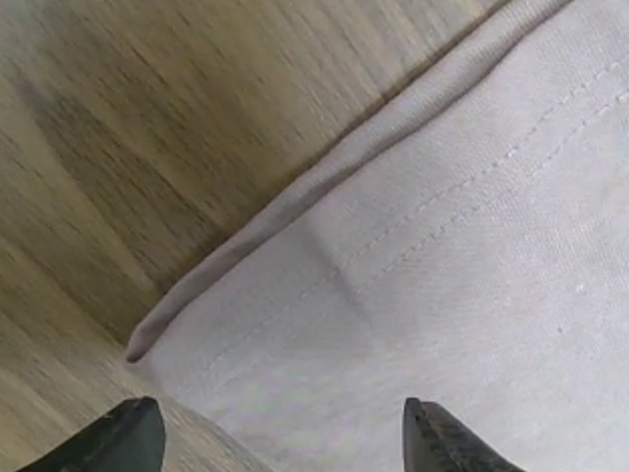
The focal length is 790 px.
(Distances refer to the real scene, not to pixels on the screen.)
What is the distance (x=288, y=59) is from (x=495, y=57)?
3.7 cm

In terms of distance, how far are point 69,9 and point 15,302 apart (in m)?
0.056

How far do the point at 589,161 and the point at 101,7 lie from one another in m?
0.092

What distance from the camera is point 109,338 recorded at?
156mm

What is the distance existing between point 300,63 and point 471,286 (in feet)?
0.187

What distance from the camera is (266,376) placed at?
0.538 ft

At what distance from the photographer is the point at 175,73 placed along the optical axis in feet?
0.450

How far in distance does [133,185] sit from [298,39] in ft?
0.128

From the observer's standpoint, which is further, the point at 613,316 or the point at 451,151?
the point at 613,316

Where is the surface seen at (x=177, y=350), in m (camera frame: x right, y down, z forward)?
(-0.028, 0.023, 0.159)

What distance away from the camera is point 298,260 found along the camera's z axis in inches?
6.07

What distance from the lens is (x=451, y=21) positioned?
140mm

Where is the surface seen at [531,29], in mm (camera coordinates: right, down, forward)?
(38, -36, 142)

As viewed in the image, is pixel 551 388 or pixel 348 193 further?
pixel 551 388

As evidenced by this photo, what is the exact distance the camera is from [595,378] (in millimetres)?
176

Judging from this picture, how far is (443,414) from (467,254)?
3.9 cm

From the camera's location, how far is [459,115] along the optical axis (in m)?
0.144

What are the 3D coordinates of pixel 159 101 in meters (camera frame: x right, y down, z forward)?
(-0.027, -0.023, 0.139)

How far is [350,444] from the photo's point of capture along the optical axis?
0.572ft

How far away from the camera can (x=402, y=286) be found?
0.524ft

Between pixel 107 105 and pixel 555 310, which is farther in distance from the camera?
pixel 555 310
